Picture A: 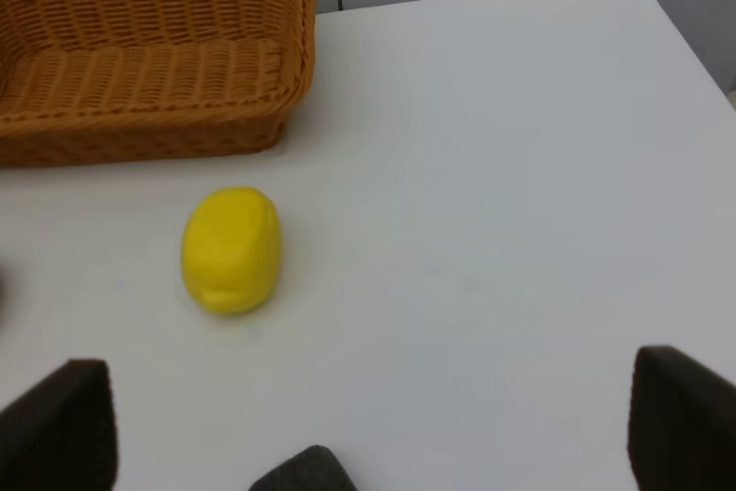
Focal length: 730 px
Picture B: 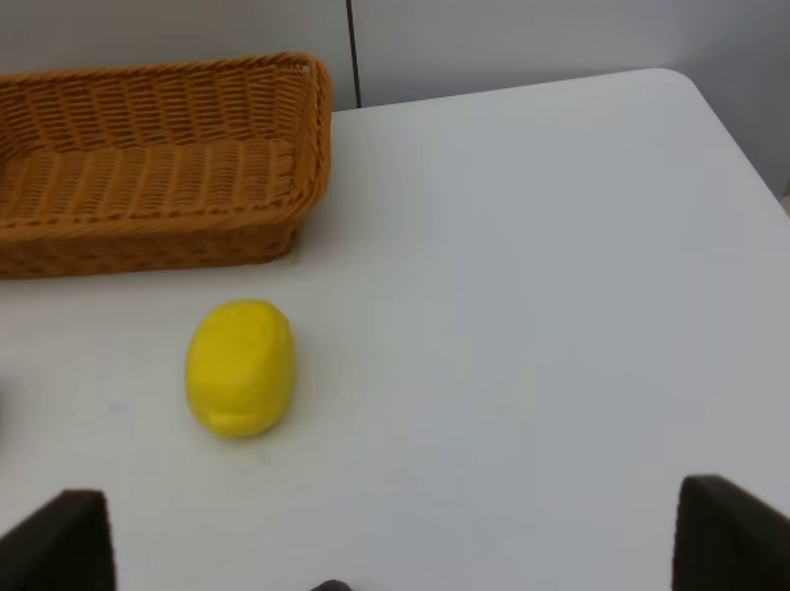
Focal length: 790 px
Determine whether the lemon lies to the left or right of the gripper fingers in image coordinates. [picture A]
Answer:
Left
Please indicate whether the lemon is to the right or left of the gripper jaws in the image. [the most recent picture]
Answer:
Left
